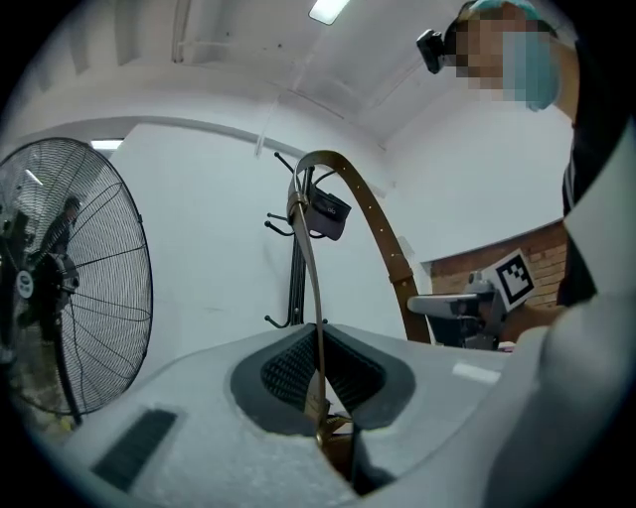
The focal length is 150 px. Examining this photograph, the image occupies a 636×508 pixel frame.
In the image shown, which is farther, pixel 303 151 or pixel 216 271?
pixel 303 151

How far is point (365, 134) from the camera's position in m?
1.686

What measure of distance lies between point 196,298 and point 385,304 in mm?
1196

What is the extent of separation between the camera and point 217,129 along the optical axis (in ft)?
2.460

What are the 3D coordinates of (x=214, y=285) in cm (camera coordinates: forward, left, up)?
(59.7, 47.7, -15.0)

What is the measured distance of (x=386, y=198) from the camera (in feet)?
4.947

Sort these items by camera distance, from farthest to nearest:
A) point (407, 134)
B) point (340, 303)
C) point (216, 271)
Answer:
1. point (407, 134)
2. point (340, 303)
3. point (216, 271)

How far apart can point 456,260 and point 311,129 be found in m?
1.775

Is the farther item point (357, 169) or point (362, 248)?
point (357, 169)

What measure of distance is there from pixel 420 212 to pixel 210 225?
1.716m

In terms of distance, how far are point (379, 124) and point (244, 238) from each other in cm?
228.5

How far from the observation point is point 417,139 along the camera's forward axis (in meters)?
1.400

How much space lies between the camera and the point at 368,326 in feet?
3.068

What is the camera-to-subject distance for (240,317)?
61.8 centimetres

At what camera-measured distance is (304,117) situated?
3.819ft

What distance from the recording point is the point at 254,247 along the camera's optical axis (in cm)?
73.9

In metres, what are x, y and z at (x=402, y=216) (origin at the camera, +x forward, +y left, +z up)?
(1.470, -0.906, 0.386)
